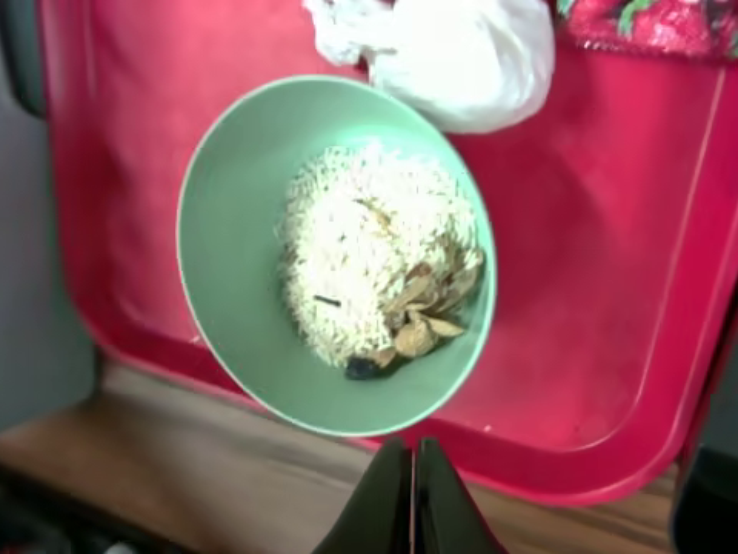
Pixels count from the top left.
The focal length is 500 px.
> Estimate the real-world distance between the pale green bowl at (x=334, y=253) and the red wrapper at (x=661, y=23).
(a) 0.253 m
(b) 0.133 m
b
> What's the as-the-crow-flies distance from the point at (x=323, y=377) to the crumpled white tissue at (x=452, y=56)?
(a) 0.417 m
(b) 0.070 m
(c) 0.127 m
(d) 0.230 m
c
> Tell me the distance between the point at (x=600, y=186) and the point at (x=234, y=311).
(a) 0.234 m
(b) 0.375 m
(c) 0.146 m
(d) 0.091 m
c
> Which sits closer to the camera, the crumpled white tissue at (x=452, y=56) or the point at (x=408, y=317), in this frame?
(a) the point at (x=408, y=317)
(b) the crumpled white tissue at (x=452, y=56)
b
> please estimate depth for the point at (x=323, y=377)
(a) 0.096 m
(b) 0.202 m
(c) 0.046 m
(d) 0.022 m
b
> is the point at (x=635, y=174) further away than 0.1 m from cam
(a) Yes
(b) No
a
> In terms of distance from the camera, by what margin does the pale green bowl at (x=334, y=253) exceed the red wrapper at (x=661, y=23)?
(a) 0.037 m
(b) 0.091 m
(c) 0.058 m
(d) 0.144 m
c
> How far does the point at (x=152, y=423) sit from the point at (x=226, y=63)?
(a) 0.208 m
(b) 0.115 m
a
